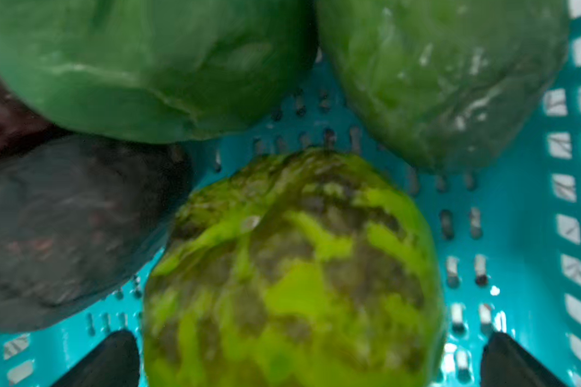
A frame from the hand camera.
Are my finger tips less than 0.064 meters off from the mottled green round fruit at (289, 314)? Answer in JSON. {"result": true}
